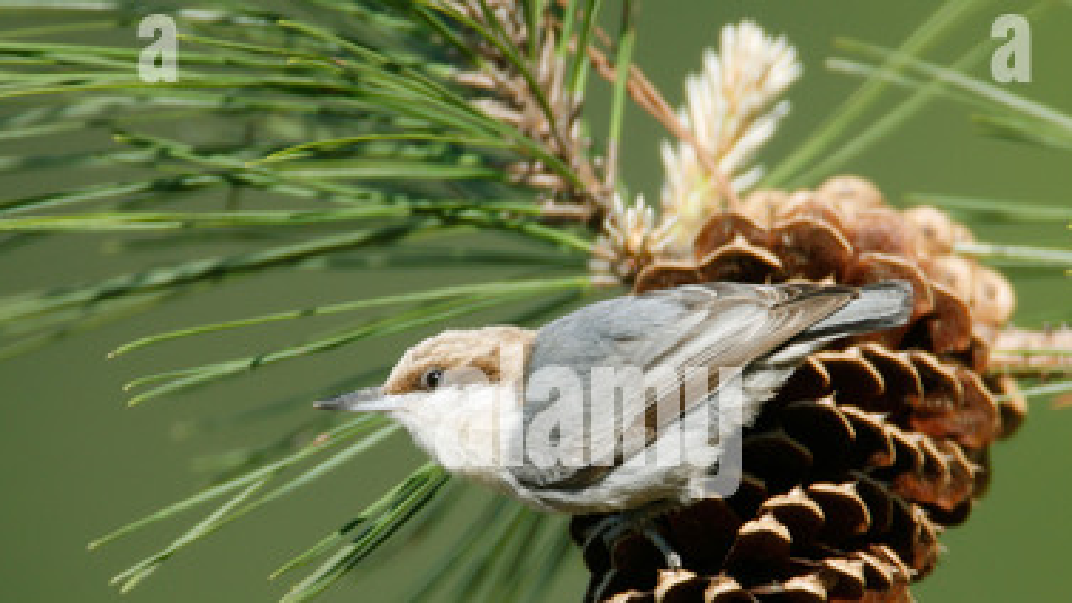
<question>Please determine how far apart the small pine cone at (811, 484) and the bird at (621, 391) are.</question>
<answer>The distance is about 5.7 cm.</answer>
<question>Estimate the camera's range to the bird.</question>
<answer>Roughly 37.9 cm.</answer>
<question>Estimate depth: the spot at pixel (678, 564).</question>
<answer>Estimated at 33.7 cm.</answer>
